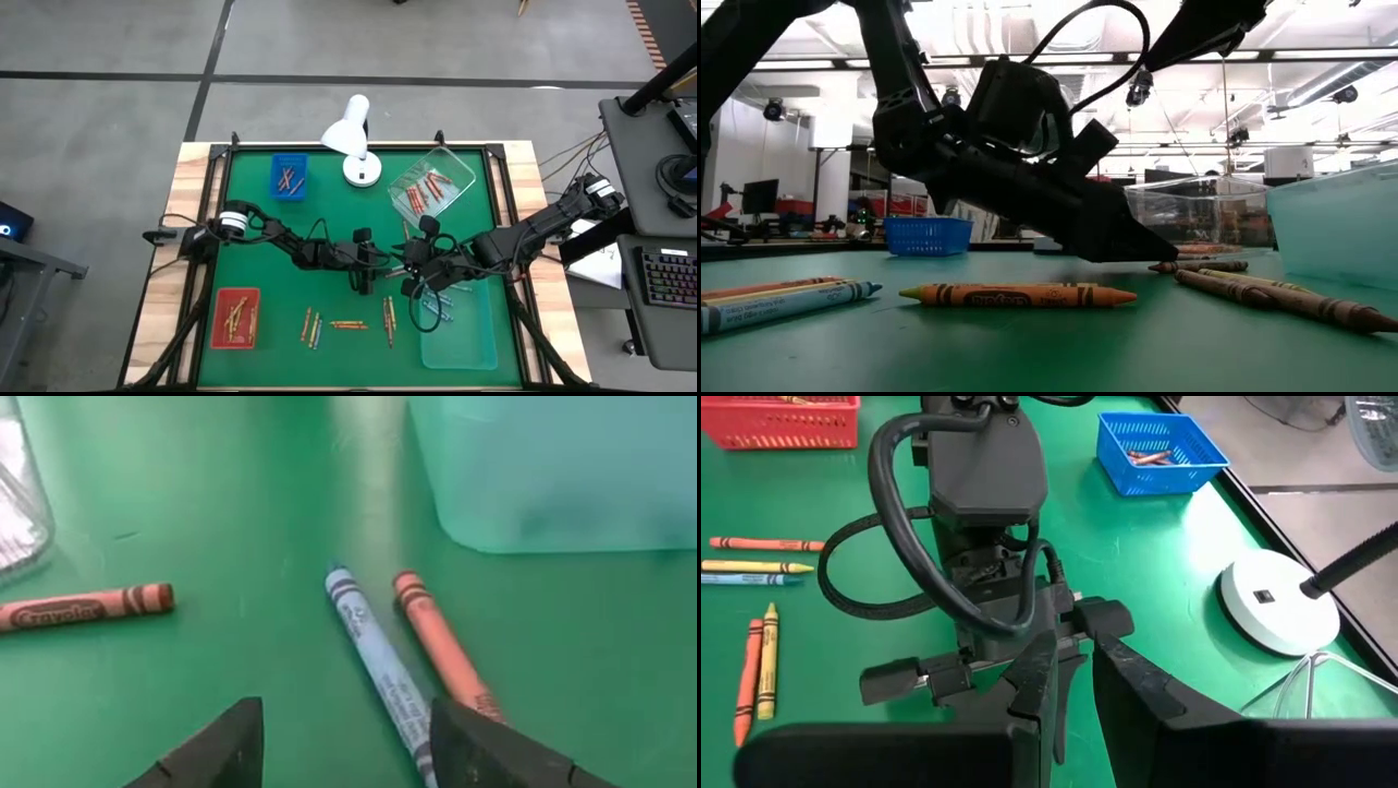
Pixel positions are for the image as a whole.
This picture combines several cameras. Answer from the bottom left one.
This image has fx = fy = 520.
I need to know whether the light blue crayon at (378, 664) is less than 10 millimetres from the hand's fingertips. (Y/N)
N

